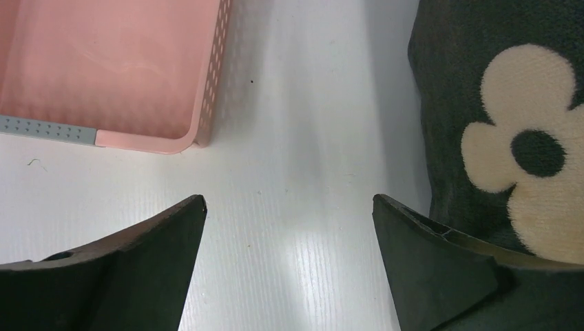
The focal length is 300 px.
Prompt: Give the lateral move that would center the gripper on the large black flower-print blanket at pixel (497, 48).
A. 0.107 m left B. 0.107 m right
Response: B

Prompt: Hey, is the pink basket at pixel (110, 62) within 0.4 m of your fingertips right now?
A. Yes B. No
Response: A

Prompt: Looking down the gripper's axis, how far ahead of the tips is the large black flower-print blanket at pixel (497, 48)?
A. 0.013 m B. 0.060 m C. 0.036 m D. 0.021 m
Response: B

